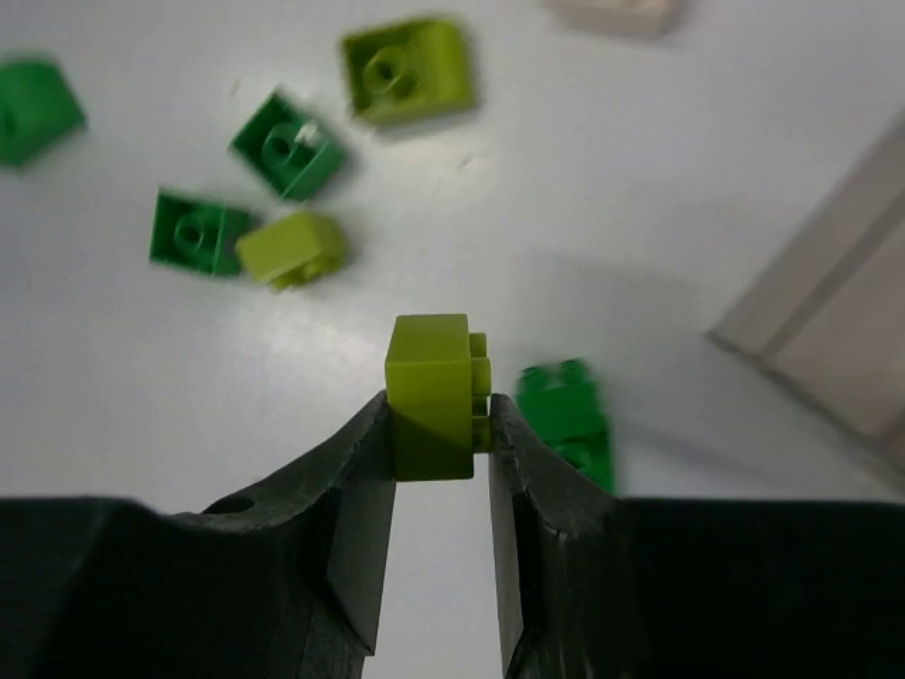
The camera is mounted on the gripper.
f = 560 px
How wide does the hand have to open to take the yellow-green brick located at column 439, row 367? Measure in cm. Maybe 2.5 centimeters.
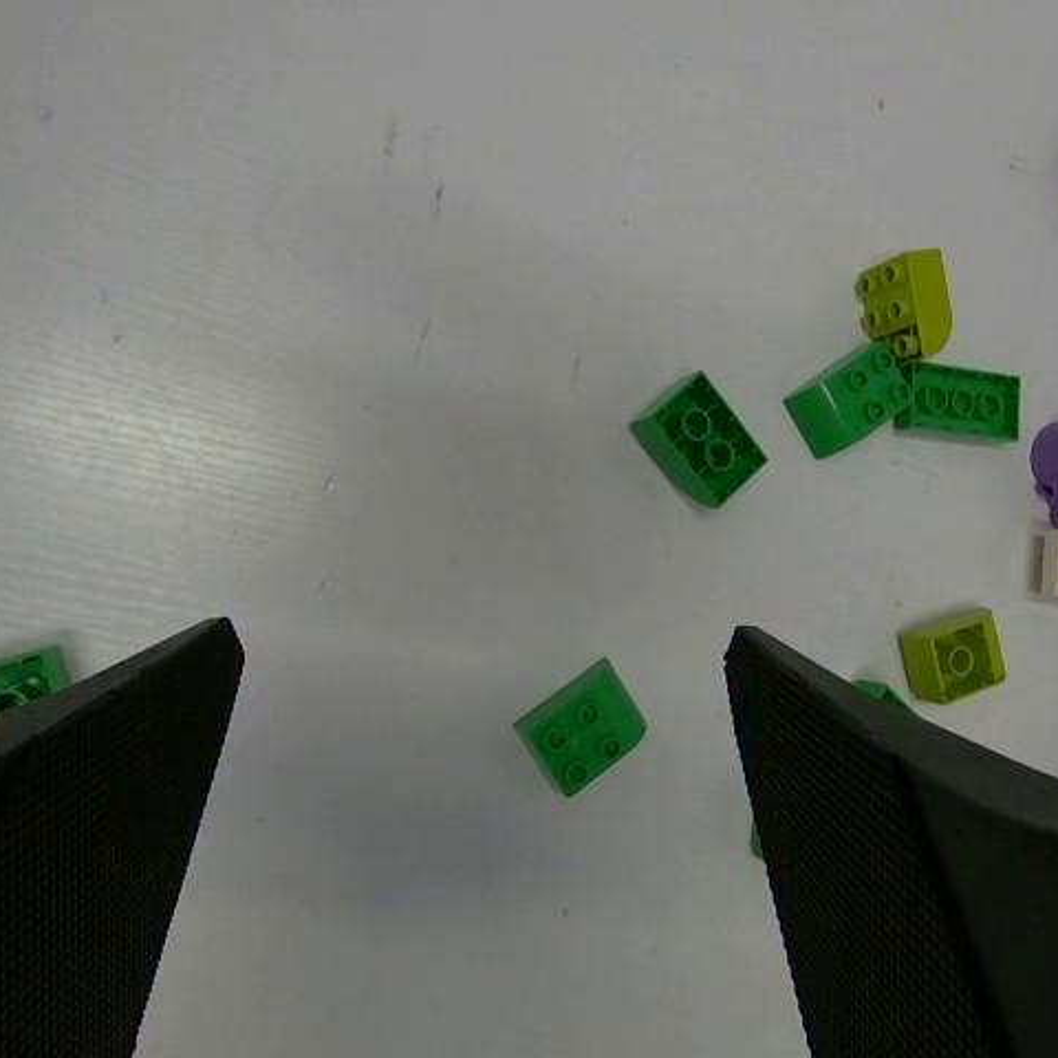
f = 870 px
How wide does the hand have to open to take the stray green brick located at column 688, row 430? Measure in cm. Maybe 5.0 centimeters.
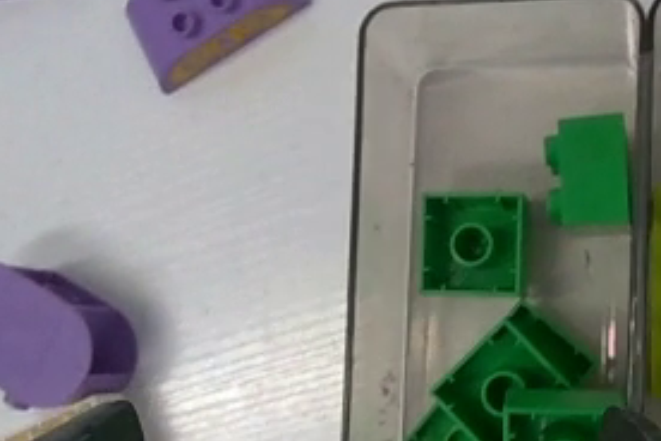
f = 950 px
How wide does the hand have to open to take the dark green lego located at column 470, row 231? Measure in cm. Maybe 3.3 centimeters.
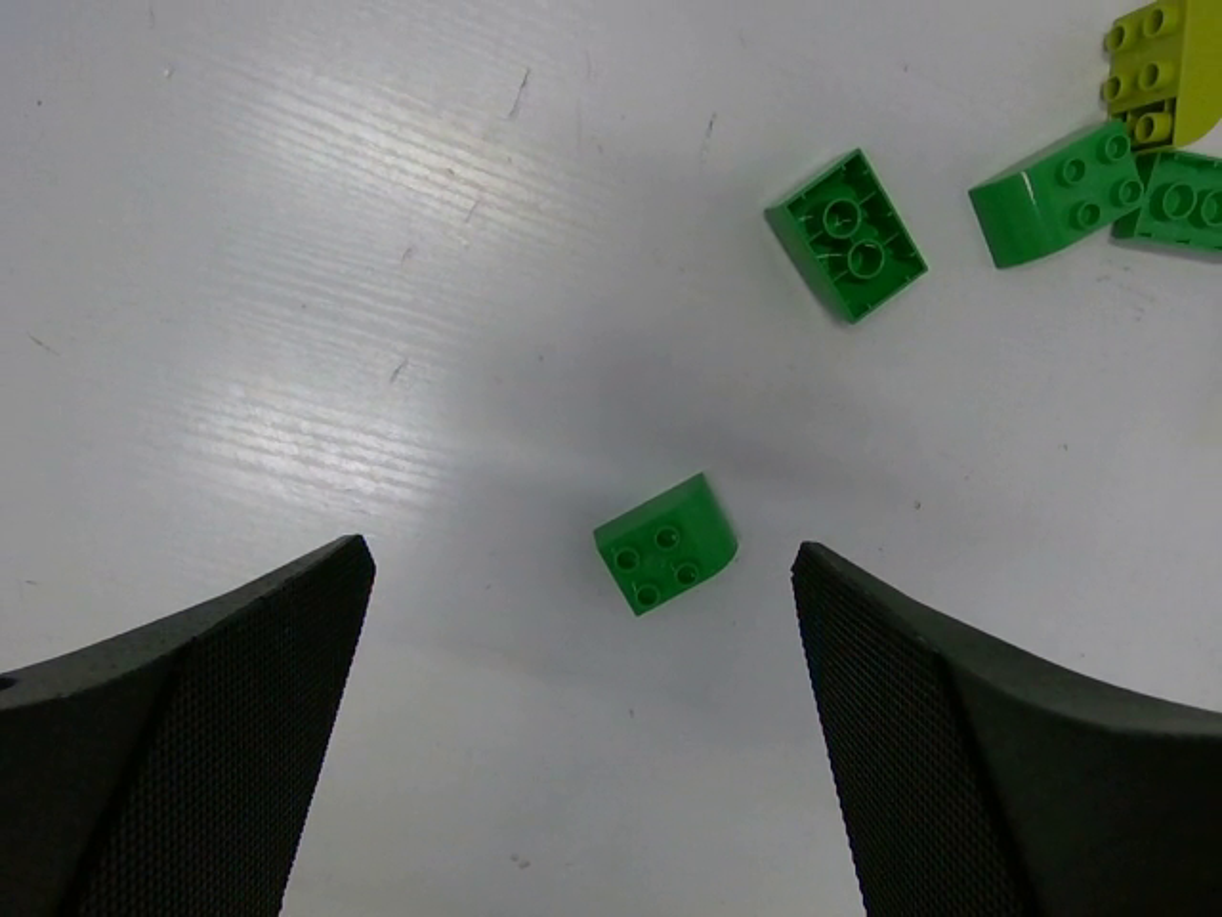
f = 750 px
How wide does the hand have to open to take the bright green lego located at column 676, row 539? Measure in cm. Maybe 3.4 centimeters.
